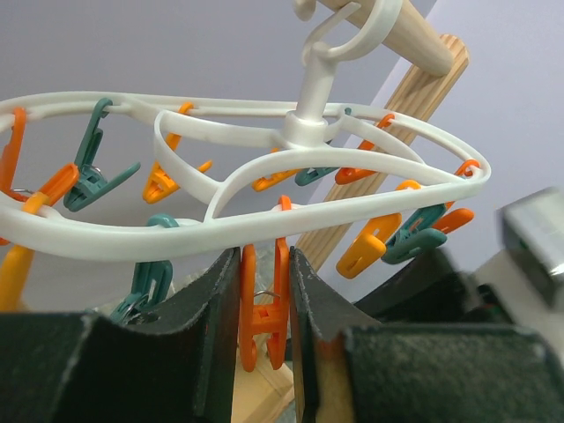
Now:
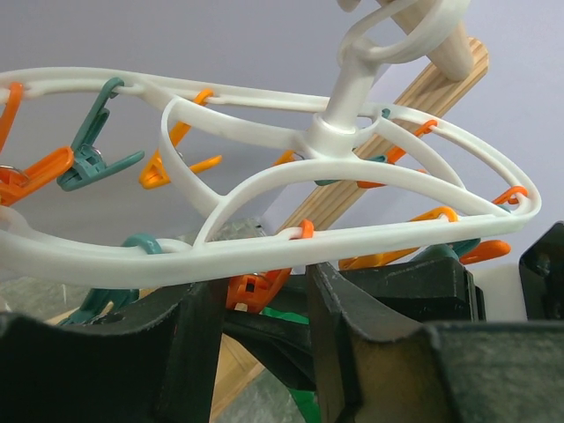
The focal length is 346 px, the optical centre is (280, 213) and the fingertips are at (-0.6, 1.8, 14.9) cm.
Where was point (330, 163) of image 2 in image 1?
[307, 152]
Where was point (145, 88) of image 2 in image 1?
[133, 106]
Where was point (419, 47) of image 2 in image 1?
[368, 42]
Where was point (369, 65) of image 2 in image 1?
[330, 64]
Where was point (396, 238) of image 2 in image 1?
[366, 206]
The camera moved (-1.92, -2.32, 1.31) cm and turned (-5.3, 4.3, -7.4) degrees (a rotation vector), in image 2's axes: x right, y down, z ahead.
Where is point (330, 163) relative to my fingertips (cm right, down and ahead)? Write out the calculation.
Match in image 1: (307, 152)
Lens distortion: small
Corrected for the turn = (307, 152) rotated by (5.3, -4.3, 7.4) degrees = (291, 121)
Parallax in y = 121 − 163 = -42 px
Pixels from centre = 121 − 213 = -92 px
Depth = (focal length × move down − pixels from centre × move ahead) / parallax = (346 × (-2.32) − (-92) × 1.31) / (-42) = (-802.72 − (-120.52)) / (-42) = -682.2 / (-42) = 16.2 cm
Right of the camera = (x − centre x) × depth / focal length = (330 − 280) × 16.2 / 346 = 2.3 cm
Down from the camera = (y − centre y) × depth / focal length = (163 − 213) × 16.2 / 346 = -2.3 cm
From the fingertips = (right, down, depth) − fingertips = (2.3, -2.3, 16.2) − (-0.6, 1.8, 14.9) = (2.9, -4.1, 1.3) cm
Between the fingers? no
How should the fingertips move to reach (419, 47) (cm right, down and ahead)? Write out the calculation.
Match in image 1: (368, 42)
Lens distortion: small
Corrected for the turn = (368, 42) rotated by (5.3, -4.3, 7.4) degrees = (368, 16)
Parallax in x = 368 − 419 = -51 px
Pixels from centre = 368 − 280 = 88 px
Depth = (focal length × move right − pixels from centre × move ahead) / parallax = (346 × (-1.92) − 88 × 1.31) / (-51) = (-664.32 − 115.28) / (-51) = -779.6 / (-51) = 15.3 cm
Right of the camera ≈ 6.2 cm
Down from the camera ≈ -7.5 cm
From the fingertips = (right, down, depth) − fingertips = (6.2, -7.5, 15.3) − (-0.6, 1.8, 14.9) = (6.8, -9.3, 0.4) cm
Between the fingers? no
